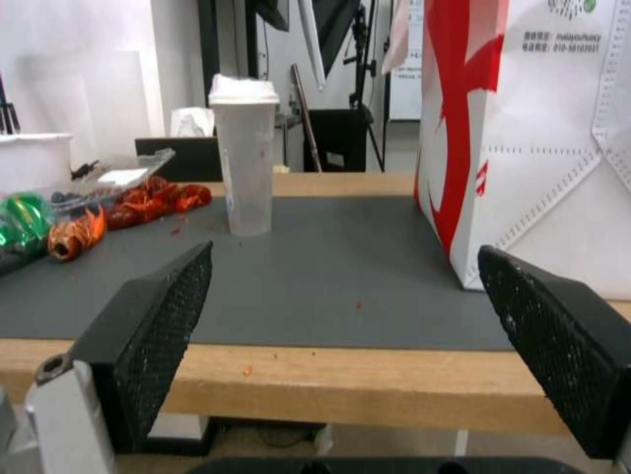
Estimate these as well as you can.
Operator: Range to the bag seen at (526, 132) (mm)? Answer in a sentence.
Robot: It's 250 mm away.
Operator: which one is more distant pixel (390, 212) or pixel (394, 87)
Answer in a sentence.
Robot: It's pixel (394, 87).
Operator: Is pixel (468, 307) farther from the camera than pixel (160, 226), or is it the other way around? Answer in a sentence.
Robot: That would be pixel (160, 226).
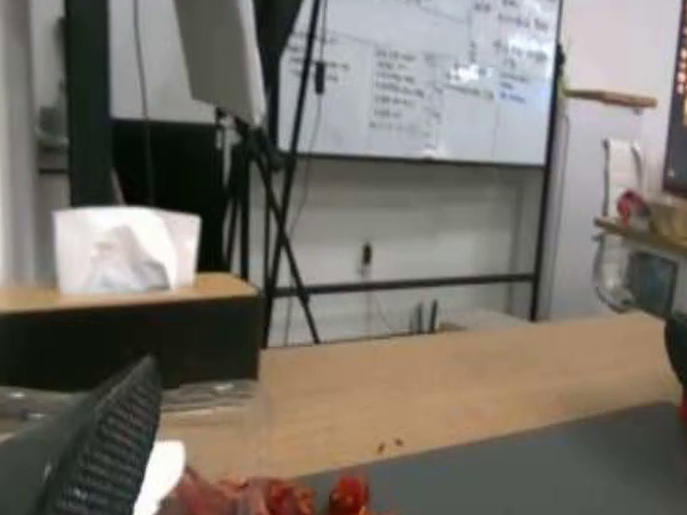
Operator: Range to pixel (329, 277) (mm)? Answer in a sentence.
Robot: It's 2896 mm away.
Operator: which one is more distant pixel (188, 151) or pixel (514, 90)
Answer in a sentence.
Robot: It's pixel (514, 90).
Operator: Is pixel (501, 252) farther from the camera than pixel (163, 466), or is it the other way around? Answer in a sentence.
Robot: That would be pixel (501, 252).
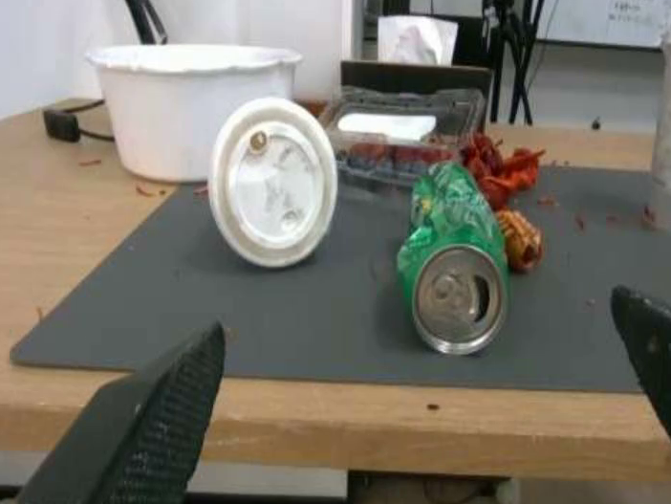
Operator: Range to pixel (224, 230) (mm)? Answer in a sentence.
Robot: It's 337 mm away.
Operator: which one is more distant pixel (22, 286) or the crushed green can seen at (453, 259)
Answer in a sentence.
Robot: It's pixel (22, 286).
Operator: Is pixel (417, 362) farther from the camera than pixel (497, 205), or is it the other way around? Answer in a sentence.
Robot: That would be pixel (497, 205).
